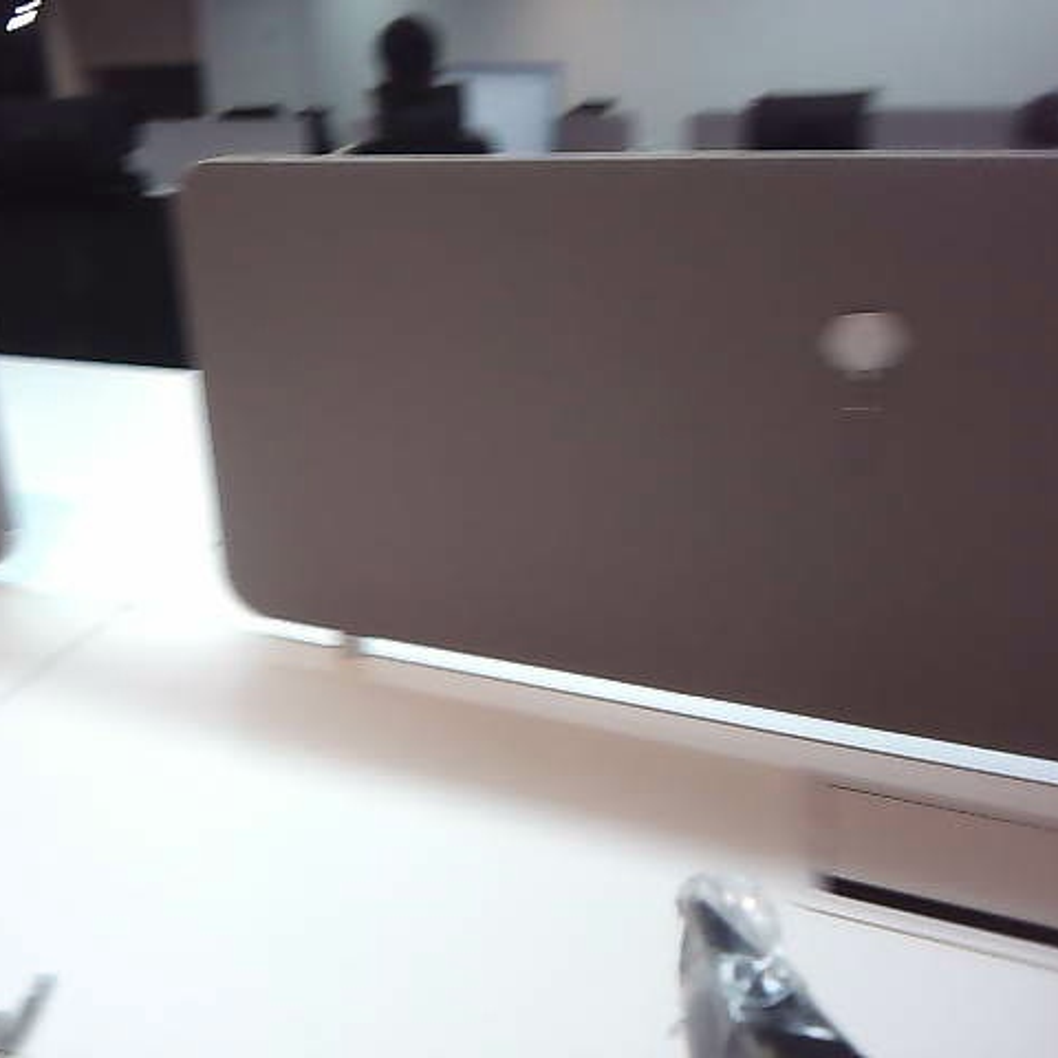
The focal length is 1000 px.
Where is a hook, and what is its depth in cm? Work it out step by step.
Position in the image: (865, 340)
Edges: (865, 311), (865, 378)
Size in pixels = 378 - 311 = 67 px
Real size: about 3.4 cm
Distance = focal length * real size / size in pixels = 1000 * 3.4 / 67 = 50.7 cm
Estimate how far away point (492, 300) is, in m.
0.589
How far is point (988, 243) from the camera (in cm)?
48.5
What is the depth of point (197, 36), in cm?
402.1
